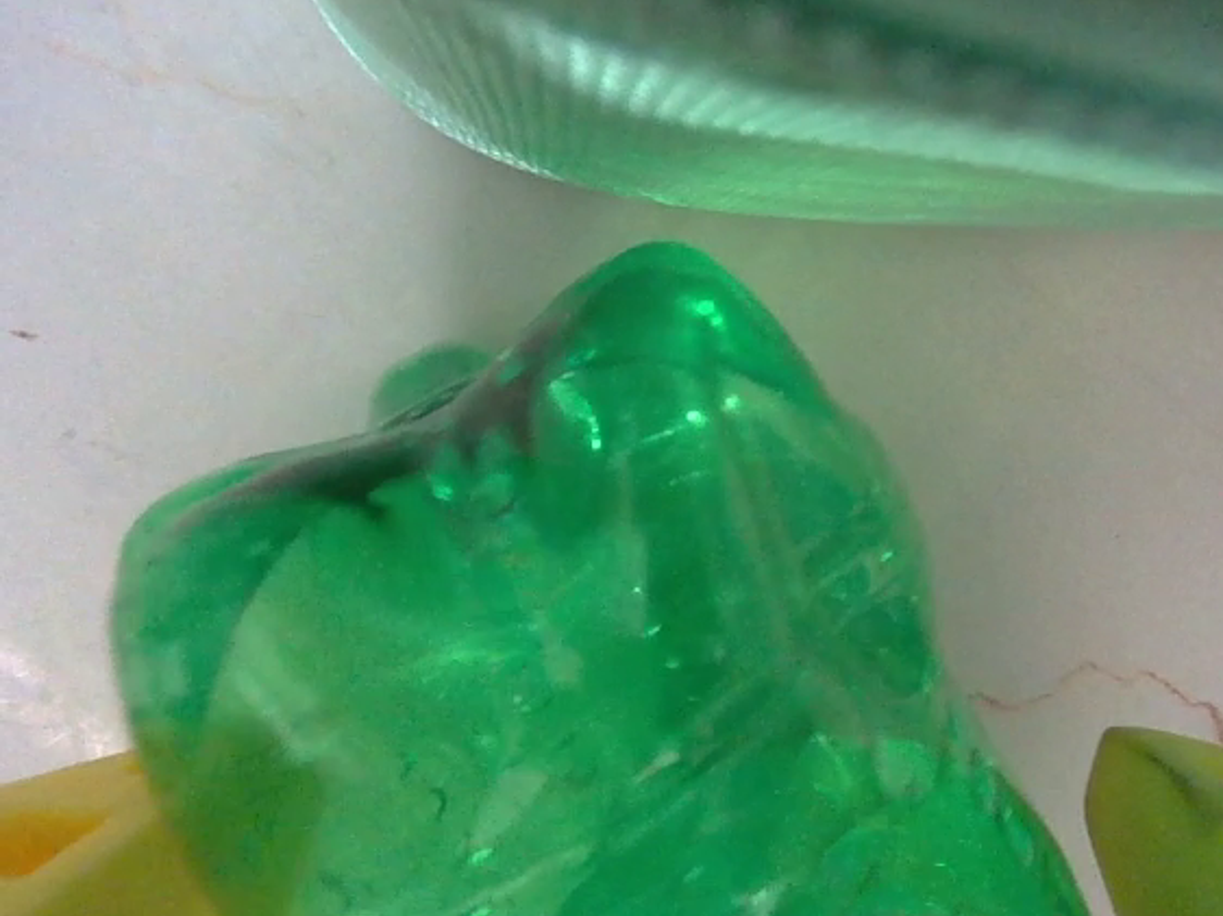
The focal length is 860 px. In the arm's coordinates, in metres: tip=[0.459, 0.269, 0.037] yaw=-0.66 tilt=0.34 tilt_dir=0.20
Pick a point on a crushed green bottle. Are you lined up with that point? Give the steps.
Crushed green bottle: pixel (610, 653)
Where the gripper would land: (704, 762)
Error right in the image ~ -0.013 m
Error up in the image ~ 0.024 m
Image right, in the arm's axes = (cos(yaw), sin(yaw)) = (cos(-0.66), sin(-0.66)) = (0.790, -0.613)
Image up, in the arm's axes = (-sin(yaw), cos(yaw)) = (0.613, 0.790)
Move = error right * image right + error up * image up = -0.013 * (0.790, -0.613) + 0.024 * (0.613, 0.790) = (0.004, 0.027) m
New position = tip + move = (0.459, 0.269) + (0.004, 0.027) = (0.463, 0.296) m
Distance to move = sqrt(0.004**2 + 0.027**2) = 0.027 m
Lined up (within 0.02 m)? 0.027 >= 0.02, so no
